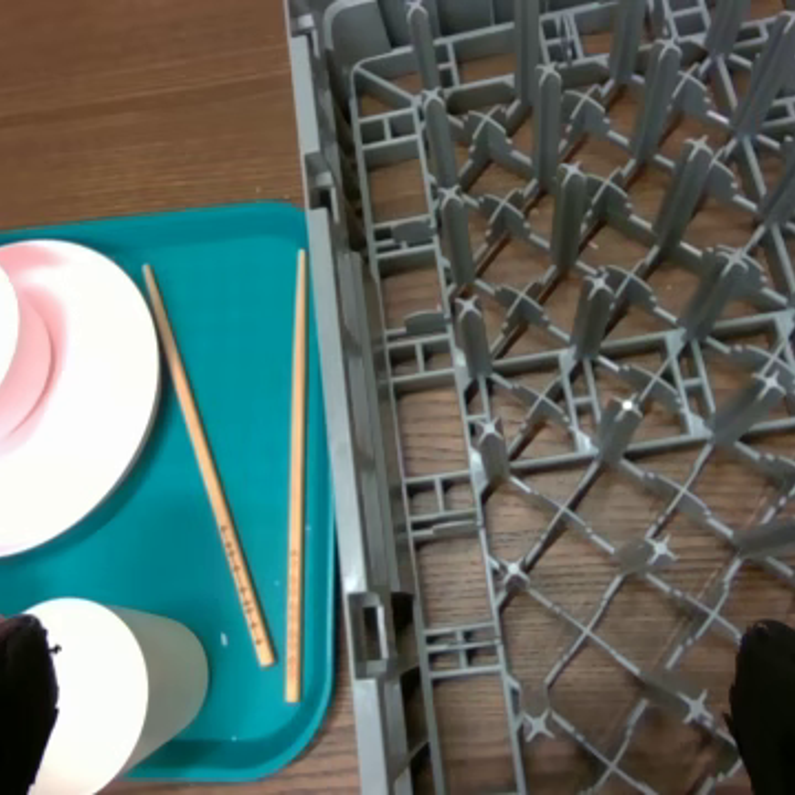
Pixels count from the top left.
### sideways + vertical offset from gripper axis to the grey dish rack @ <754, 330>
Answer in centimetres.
Move the gripper 17.5 cm to the right and 4.5 cm down.

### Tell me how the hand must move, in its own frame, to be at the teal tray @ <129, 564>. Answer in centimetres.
The hand-frame displacement from the fingertips to the teal tray @ <129, 564> is 14.1 cm to the left, 16.9 cm down and 23.5 cm forward.

